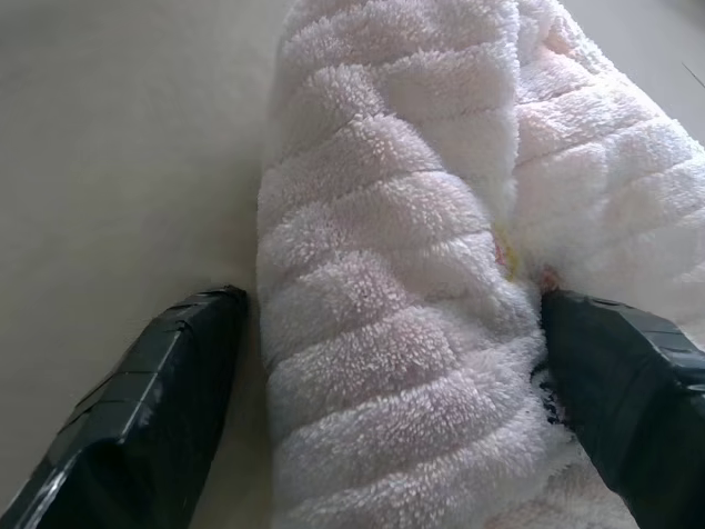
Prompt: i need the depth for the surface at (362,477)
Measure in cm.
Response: 6.6cm

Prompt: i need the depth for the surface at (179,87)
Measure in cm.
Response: 12.0cm

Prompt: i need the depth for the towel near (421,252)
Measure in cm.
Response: 7.7cm

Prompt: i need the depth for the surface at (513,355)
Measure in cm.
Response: 7.9cm

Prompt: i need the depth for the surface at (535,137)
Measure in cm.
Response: 10.0cm

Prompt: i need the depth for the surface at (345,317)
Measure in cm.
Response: 7.2cm

